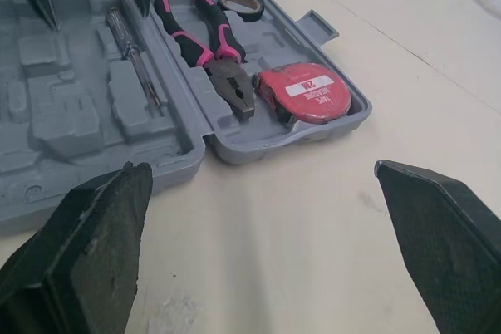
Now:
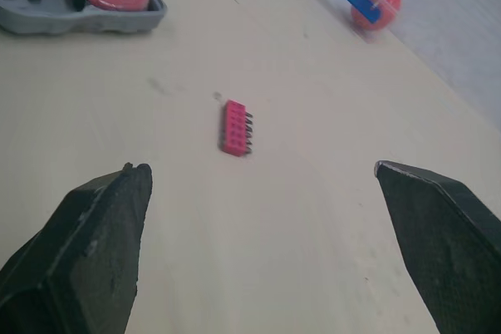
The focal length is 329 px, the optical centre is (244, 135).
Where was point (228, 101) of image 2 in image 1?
hidden
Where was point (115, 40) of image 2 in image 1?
[320, 150]
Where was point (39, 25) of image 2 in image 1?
[256, 155]
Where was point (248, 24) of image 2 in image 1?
[451, 92]
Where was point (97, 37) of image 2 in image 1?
[302, 151]
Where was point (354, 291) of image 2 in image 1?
out of view
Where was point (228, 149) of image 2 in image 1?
hidden
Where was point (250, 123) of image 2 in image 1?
hidden
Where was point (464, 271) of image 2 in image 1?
on the gripper
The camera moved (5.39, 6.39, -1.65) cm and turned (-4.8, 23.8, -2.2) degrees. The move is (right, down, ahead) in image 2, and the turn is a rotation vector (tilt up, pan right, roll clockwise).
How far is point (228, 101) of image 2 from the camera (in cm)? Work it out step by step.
Same point in image 1: hidden, so can't triangulate
Depth ≈ 26.0 cm
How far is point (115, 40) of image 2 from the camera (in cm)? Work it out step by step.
Same point in image 1: (320, 150)
Lens distortion: small
With the camera's turn undone = (320, 150) rotated by (4.8, -23.8, 2.2) degrees = (181, 122)
Shift in y = 122 - 40 = 82 px
Pixels from centre = 122 - 135 = -13 px
Depth = (focal length × move down - pixels from centre × move ahead) / shift = (329 × 6.39 - (-13) × (-1.65)) / 82 = (2102.31 - 21.45) / 82 = 2080.86 / 82 = 25.4 cm
